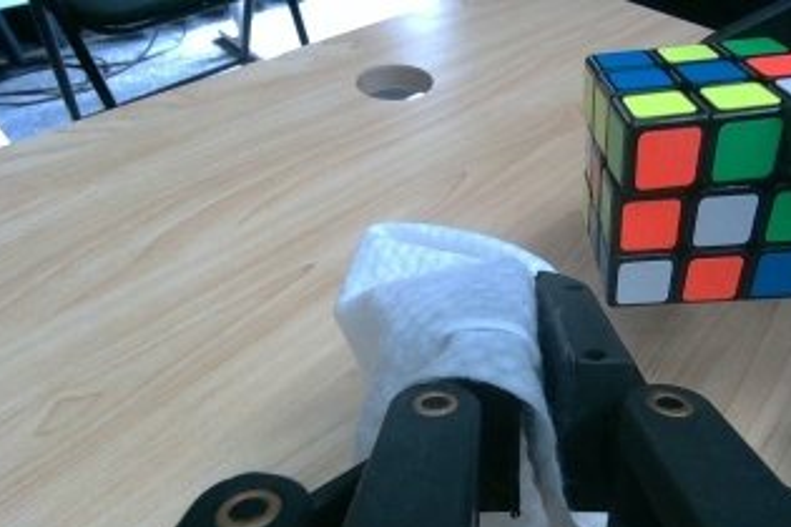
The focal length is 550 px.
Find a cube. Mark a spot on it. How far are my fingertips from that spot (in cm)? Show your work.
Where the fingertips would meet: pixel (516, 337), depth ≈ 11.4 cm
Cube: pixel (694, 176), depth ≈ 12.9 cm
Forward = object depth − fingertip depth = 12.9 − 11.4 = 1.5 cm
Right of the fingertips ≈ 4.4 cm
Down from the fingertips ≈ -3.7 cm
Straight-line distance = √(forward² + right² + down²) = √(1.5² + 4.4² + (-3.7)²) = 5.9 cm
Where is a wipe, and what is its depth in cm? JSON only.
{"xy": [440, 312], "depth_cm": 9.6}
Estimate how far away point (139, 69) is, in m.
1.59
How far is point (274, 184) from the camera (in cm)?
27.6
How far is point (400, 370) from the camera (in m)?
0.10
